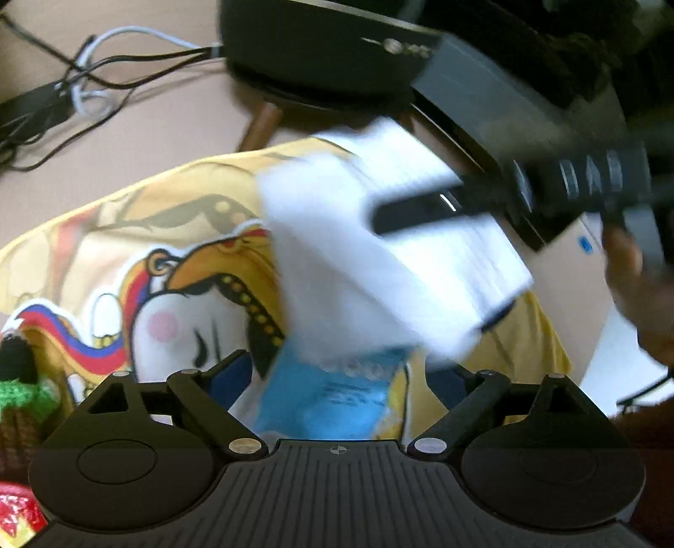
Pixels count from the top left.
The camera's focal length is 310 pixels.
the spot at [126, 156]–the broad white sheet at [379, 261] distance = 249mm
